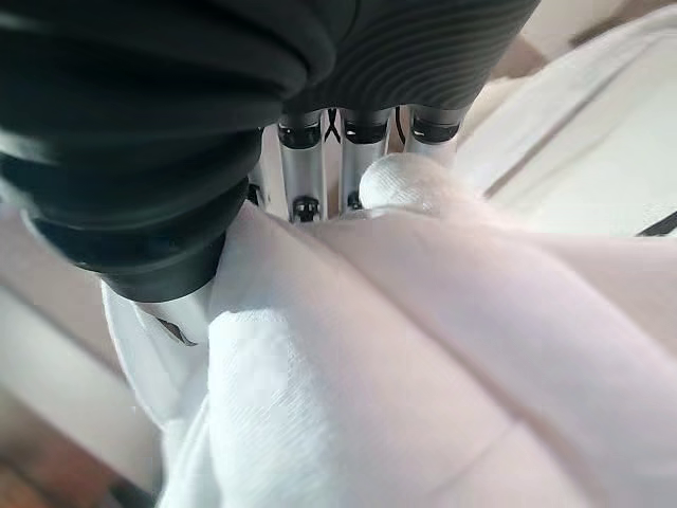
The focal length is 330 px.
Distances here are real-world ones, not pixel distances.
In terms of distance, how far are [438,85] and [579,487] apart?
99 millimetres

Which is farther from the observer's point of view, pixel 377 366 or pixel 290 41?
pixel 377 366

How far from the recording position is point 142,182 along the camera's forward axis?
0.214 ft

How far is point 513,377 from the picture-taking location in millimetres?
88

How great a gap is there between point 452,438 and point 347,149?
96 millimetres

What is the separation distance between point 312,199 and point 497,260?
7.5 cm

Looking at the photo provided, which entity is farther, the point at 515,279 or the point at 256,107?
the point at 515,279

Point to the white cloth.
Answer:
(423,350)

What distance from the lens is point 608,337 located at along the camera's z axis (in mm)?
88

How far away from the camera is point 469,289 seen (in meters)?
0.095

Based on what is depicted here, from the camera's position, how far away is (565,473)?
0.256ft

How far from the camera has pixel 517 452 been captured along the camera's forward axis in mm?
80

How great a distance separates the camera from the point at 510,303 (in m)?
0.092

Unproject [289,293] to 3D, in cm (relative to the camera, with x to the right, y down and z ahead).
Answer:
(-0.8, 0.5, 7.6)

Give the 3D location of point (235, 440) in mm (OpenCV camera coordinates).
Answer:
(-18, 35, 68)

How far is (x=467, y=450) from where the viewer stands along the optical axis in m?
0.079

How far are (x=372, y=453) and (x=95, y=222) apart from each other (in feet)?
0.248
